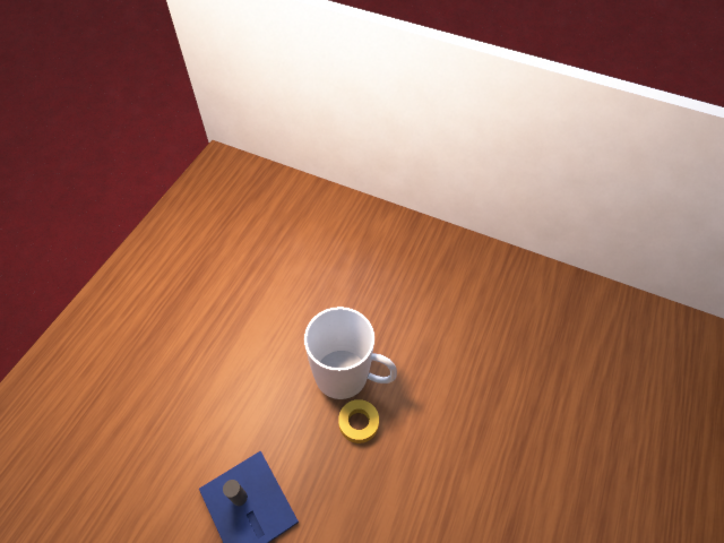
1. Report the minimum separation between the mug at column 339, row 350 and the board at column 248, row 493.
~12.4 cm
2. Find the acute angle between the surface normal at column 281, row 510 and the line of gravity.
~0 degrees
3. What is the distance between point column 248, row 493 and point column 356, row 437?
~16.9 cm
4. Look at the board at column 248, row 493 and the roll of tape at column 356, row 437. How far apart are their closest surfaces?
~11.3 cm
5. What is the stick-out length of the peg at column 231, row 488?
~6.2 cm
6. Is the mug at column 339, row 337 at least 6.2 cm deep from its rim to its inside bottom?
yep
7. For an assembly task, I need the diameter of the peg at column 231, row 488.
~2.1 cm
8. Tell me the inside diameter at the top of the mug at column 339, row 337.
~9.1 cm
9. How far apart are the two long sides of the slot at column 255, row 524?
~1.0 cm
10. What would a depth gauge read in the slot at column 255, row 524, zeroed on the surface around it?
~0.7 cm
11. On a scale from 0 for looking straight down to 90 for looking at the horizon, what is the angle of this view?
~33 degrees
